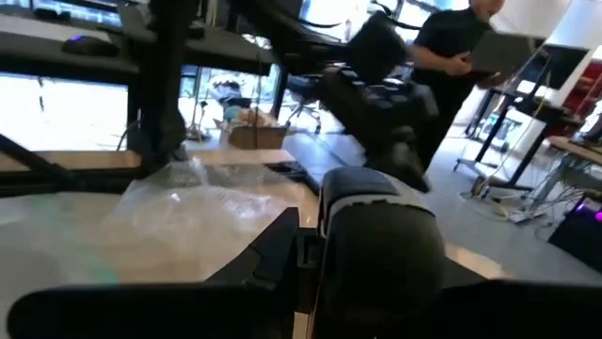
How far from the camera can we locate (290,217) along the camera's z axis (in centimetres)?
9.3

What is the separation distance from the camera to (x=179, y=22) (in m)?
0.48

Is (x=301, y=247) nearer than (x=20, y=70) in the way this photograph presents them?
Yes

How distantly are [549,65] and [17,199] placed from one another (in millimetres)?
3566

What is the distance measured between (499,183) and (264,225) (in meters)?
3.19

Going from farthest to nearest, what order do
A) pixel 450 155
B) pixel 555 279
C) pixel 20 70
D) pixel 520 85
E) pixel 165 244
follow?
pixel 450 155 → pixel 520 85 → pixel 555 279 → pixel 20 70 → pixel 165 244

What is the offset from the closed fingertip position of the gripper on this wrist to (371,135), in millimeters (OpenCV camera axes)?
(75, -61, 273)

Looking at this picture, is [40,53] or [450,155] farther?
[450,155]

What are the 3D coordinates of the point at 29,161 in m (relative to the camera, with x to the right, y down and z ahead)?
(-0.474, -0.013, 0.521)

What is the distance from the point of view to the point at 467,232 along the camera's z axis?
2439mm

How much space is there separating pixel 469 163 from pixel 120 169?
3662 mm

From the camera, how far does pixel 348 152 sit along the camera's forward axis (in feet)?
10.37

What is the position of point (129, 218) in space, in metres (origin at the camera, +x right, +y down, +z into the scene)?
(-0.314, 0.090, 0.544)

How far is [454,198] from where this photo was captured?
114.64 inches

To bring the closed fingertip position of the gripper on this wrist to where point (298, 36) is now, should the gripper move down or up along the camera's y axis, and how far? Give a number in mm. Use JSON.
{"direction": "up", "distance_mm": 184}

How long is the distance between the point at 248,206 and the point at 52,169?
1.198 ft

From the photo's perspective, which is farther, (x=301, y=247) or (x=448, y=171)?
(x=448, y=171)

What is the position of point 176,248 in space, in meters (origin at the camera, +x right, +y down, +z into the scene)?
(-0.215, 0.134, 0.513)

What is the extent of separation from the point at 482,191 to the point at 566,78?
3.939 feet

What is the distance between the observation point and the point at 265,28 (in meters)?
0.40

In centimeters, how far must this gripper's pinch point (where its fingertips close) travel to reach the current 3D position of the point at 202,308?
7.7

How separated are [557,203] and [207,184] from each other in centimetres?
339.8

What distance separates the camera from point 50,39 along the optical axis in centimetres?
81.2

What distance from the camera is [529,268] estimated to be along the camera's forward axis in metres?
2.18

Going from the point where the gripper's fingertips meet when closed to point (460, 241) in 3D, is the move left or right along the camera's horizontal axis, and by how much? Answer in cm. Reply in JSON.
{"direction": "right", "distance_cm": 118.3}

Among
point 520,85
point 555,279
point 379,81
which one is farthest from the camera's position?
point 520,85

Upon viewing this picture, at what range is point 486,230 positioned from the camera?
251.7 centimetres
